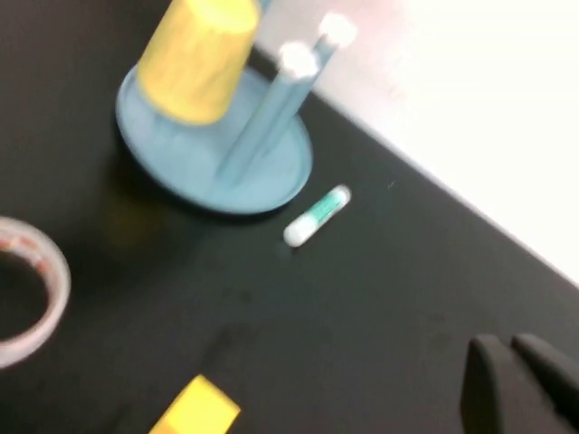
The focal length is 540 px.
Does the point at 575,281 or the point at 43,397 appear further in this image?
the point at 575,281

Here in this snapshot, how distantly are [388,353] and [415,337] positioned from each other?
37 mm

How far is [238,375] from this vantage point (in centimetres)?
37.7

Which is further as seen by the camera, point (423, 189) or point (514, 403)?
point (423, 189)

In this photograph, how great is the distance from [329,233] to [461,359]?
16.0 centimetres

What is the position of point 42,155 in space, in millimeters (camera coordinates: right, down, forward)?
(-174, -50, 399)

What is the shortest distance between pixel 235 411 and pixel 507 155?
397mm

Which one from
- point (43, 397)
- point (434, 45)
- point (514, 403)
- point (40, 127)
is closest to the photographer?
point (514, 403)

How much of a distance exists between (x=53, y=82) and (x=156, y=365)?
244mm

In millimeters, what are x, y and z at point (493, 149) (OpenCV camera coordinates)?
(218, -77, 568)

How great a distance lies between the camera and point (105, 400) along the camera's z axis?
329 millimetres

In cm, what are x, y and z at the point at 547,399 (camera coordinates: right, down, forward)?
(4.3, 2.9, 8.9)

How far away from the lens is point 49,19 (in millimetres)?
474

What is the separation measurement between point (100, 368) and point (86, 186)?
13.7 cm

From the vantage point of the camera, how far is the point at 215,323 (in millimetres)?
390

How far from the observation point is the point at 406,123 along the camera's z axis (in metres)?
0.59

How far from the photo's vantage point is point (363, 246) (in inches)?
19.85

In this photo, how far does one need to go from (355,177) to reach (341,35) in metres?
0.16

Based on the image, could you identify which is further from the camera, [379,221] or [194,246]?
[379,221]

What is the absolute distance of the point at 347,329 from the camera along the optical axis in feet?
1.45

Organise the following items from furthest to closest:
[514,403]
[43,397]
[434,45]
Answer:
[434,45], [43,397], [514,403]

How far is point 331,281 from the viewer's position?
18.23 inches

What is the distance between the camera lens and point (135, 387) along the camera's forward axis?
13.43 inches
